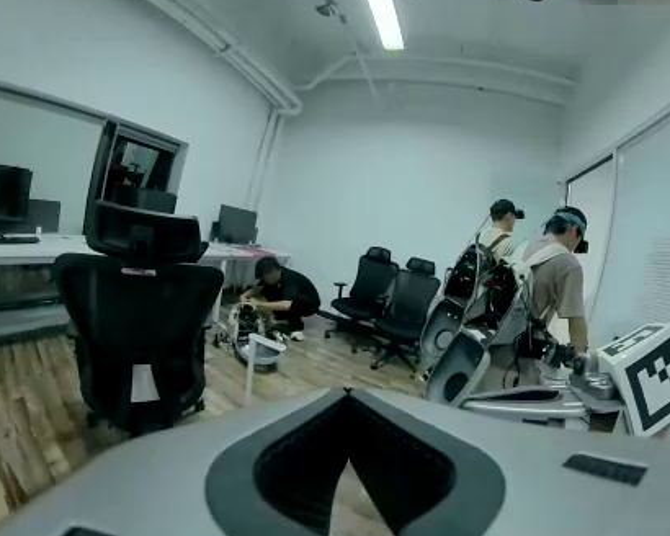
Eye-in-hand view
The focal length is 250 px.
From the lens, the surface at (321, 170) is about 3.30 m away.
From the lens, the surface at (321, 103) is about 3.29 m away.
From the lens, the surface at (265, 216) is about 3.62 m away.
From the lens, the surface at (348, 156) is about 3.16 m away.
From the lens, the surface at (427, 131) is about 2.79 m away.
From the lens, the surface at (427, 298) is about 2.61 m away.
